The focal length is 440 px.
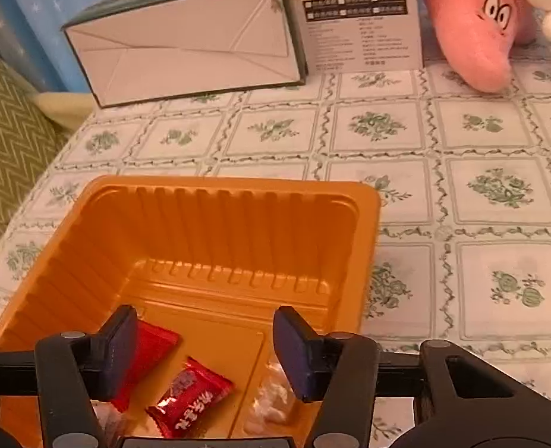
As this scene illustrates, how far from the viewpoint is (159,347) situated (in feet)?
0.908

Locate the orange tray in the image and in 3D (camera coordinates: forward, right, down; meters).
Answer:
(230, 191), at (0.286, -0.029, -0.021)

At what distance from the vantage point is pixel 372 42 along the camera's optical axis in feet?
1.471

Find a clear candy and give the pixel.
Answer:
(272, 399)

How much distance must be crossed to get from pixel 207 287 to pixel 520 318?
0.712 feet

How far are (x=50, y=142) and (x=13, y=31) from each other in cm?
39.4

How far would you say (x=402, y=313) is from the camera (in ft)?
0.894

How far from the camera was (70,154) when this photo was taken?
0.482 m

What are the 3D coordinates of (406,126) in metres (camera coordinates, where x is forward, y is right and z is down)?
(0.392, 0.123, -0.088)

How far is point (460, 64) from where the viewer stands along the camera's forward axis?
40.2 centimetres

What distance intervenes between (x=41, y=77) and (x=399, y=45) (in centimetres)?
116.5

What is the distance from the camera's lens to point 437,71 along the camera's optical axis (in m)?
0.446

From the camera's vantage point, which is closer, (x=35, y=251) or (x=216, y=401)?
(x=216, y=401)

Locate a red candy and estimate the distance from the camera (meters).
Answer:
(189,396), 0.243 meters

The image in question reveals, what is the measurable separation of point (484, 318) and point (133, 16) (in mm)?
452

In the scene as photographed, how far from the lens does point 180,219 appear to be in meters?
0.310

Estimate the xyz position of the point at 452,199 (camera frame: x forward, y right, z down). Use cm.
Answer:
(32.3, 13.7, -1.8)

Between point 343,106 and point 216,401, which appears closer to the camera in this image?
point 216,401

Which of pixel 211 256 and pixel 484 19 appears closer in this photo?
pixel 211 256

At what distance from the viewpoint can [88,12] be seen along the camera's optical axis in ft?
1.554
